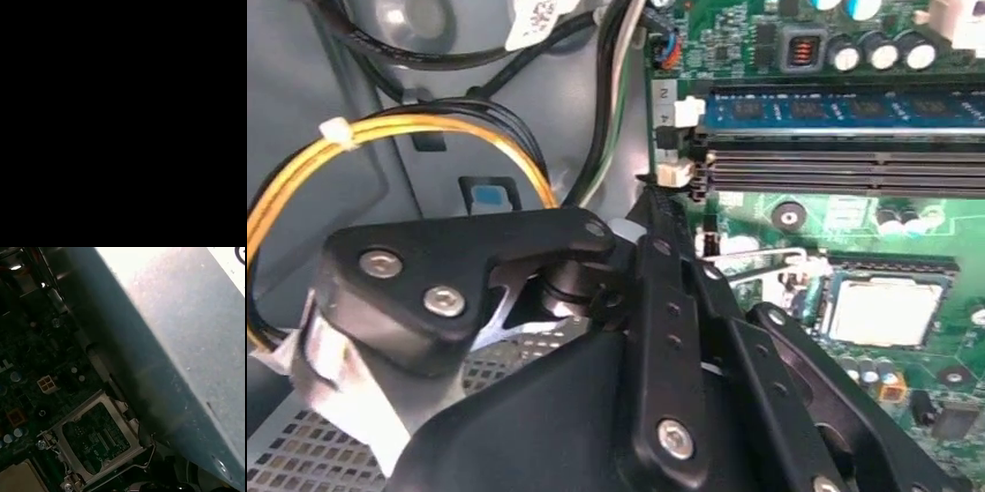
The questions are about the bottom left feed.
<question>Please tell me the depth of the spot at pixel 5,481 as seen from the camera. Report lengths in mm.</question>
<answer>162</answer>
<question>How far does the camera sit from the spot at pixel 99,301? Report lengths in mm.</question>
<answer>71</answer>
<question>Could you estimate how far the cpu at 16,491 is from the camera? Report lengths in mm.</question>
<answer>160</answer>
<question>Next: the spot at pixel 6,315 or the spot at pixel 34,343, which is closer to the camera?</question>
<answer>spot at pixel 6,315</answer>
<question>Is the spot at pixel 208,377 further back in the scene than the spot at pixel 4,349? (Y/N)</question>
<answer>N</answer>
<question>How far does the camera sit from the spot at pixel 102,368? Report lengths in mm.</question>
<answer>190</answer>
<question>How far apart, point to point, are the spot at pixel 99,301 and the spot at pixel 4,349? Report lengths in mm.</question>
<answer>141</answer>
<question>Q: distance between the spot at pixel 102,368 and the cpu at 16,491? Report lengths in mm.</question>
<answer>104</answer>
